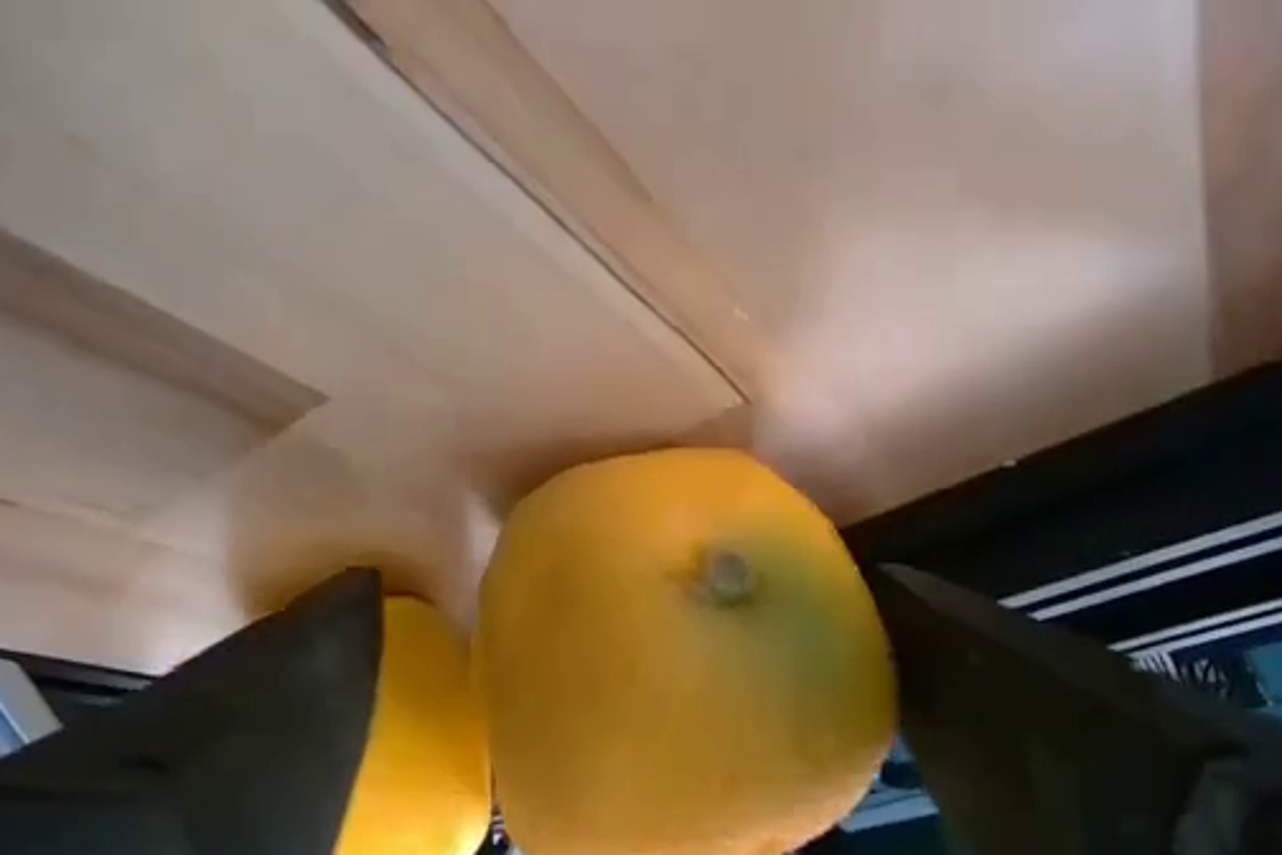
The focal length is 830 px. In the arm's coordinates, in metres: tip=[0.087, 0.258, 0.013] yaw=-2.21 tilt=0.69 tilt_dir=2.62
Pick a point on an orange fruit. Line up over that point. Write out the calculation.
Orange fruit: at (677, 665)
Where the gripper would land: (647, 601)
Gap right in the image ≈ 0.001 m
Gap up in the image ≈ 0.014 m (measured parallel to the ground, though from here the point appears below the landing spot)
Image right, in the arm's axes = (cos(yaw), sin(yaw)) = (cos(-2.21), sin(-2.21)) = (-0.597, -0.803)
Image up, in the arm's axes = (-sin(yaw), cos(yaw)) = (0.803, -0.597)
Move = gap right × image right + gap up × image up = 0.001 × (-0.597, -0.803) + 0.014 × (0.803, -0.597) = (0.011, -0.009) m
New position = tip + move = (0.087, 0.258) + (0.011, -0.009) = (0.098, 0.249) m
Length of the move = √(0.011² + (-0.009)²) = 0.014 m
Lined up before moving (within 0.02 m)? 0.014 < 0.02, so yes
